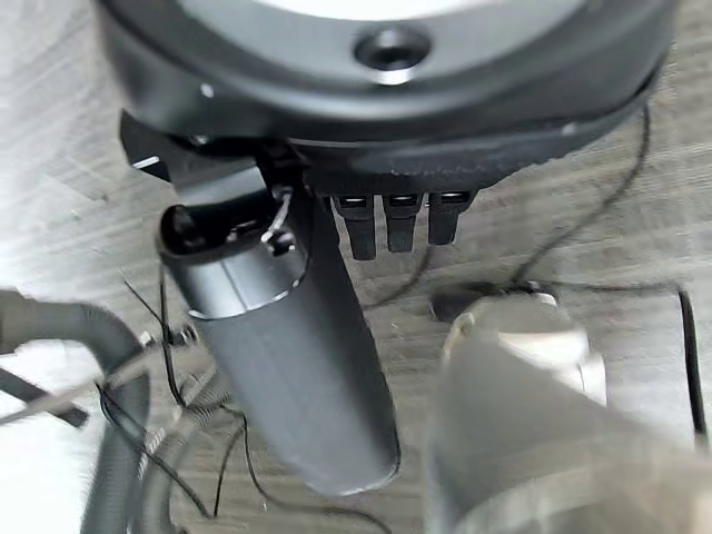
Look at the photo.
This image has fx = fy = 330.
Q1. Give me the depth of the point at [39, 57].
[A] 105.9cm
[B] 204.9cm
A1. [A]

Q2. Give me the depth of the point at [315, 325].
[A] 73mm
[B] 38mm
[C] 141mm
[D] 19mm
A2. [A]

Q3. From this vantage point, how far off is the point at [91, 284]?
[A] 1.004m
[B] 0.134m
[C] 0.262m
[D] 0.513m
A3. [A]

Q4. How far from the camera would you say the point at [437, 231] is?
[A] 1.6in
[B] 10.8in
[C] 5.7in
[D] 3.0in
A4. [C]

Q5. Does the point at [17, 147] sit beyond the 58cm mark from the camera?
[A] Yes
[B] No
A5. [A]

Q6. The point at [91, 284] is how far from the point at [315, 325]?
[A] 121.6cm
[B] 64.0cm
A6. [A]

